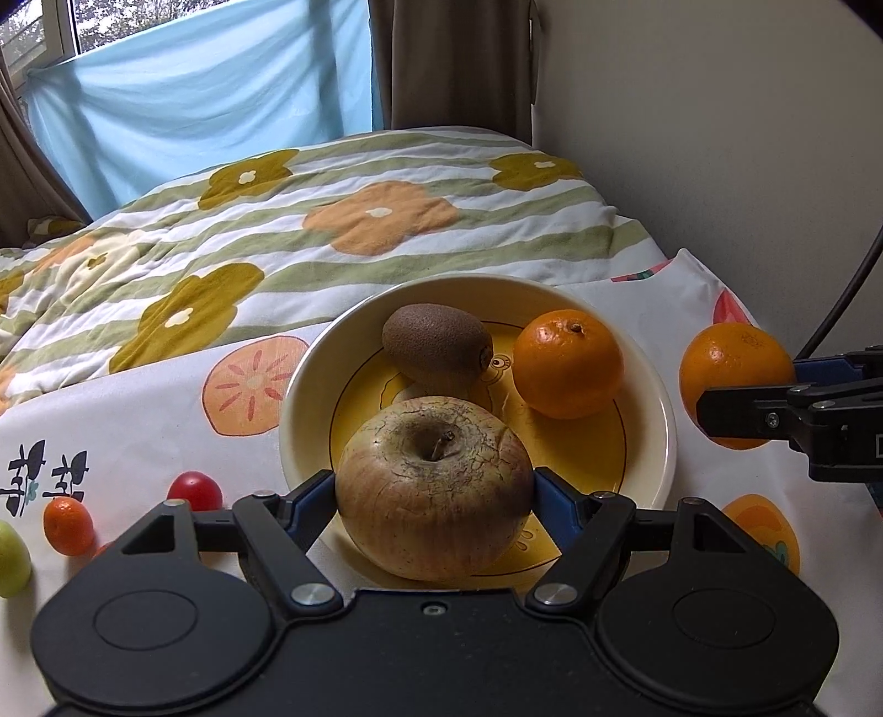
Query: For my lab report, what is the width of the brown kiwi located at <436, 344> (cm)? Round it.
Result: 6 cm
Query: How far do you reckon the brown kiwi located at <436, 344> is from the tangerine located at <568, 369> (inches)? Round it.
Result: 3 in
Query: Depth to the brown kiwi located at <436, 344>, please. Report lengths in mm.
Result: 217 mm
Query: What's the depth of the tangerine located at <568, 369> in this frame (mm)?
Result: 191 mm
